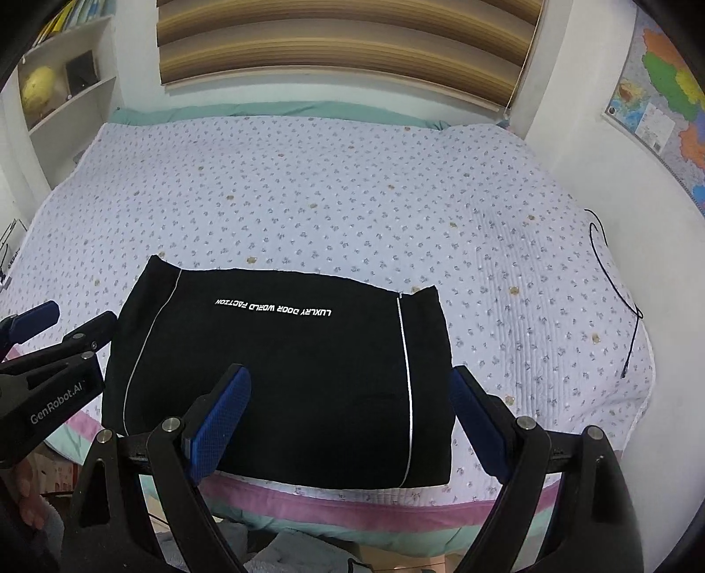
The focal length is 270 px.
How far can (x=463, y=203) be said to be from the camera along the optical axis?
0.487 metres

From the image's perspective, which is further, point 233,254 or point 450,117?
point 450,117

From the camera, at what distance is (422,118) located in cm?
71.7

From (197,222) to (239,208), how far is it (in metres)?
0.086

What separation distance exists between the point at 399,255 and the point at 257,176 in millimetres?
333

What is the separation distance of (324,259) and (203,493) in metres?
0.373

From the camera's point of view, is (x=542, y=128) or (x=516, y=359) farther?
(x=542, y=128)

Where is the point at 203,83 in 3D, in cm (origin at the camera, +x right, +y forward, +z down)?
(-47.4, 58.2, -67.3)

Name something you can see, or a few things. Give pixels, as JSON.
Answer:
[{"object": "thin black cable", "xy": [614, 286]}, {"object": "map", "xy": [661, 88]}]

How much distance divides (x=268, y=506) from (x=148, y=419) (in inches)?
6.85

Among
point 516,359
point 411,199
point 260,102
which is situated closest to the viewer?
point 516,359

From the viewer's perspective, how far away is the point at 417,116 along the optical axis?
2.340 feet

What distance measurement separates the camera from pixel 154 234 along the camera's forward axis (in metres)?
0.418

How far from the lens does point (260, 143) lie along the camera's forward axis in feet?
1.843

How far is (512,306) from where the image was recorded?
0.375 m

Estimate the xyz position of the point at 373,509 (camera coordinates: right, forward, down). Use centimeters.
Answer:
(2.8, 24.8, 25.9)

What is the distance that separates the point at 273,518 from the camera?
0.229 meters

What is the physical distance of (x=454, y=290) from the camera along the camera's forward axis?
1.286 feet
